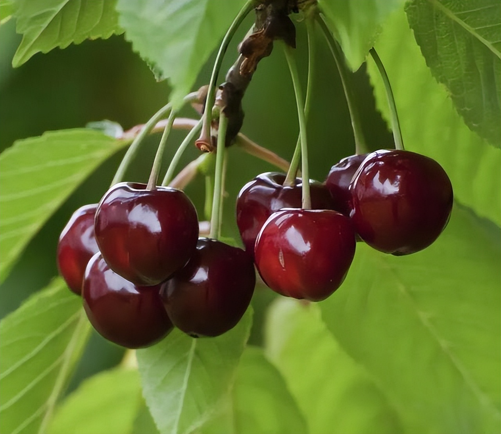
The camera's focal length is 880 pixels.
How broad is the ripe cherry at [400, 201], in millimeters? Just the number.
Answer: 23
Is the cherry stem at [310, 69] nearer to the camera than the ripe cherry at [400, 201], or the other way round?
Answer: ripe cherry
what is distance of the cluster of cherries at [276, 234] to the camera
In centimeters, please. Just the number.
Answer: 19.6
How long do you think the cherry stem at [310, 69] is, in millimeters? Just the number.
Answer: 42
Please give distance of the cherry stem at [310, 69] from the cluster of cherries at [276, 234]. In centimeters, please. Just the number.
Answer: 5.9
